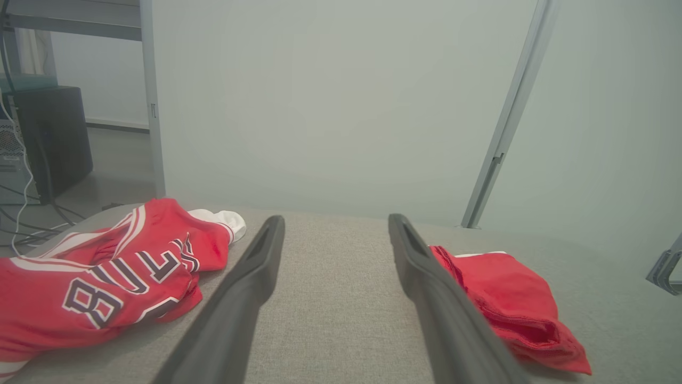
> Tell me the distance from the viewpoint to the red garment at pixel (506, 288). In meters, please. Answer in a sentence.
The depth of the red garment at pixel (506, 288) is 0.271 meters.
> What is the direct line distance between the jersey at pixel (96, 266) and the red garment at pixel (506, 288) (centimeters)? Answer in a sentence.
Between the jersey at pixel (96, 266) and the red garment at pixel (506, 288), the distance is 38.7 centimeters.
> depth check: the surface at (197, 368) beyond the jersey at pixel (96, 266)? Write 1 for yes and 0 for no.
0
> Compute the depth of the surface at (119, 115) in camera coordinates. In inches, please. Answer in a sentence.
Looking through the camera, the surface at (119, 115) is about 91.4 inches away.
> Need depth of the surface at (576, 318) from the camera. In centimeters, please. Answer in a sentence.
The surface at (576, 318) appears at a camera distance of 31.8 centimeters.
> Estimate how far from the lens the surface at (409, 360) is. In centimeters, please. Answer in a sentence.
The distance between the lens and the surface at (409, 360) is 23.8 centimeters.
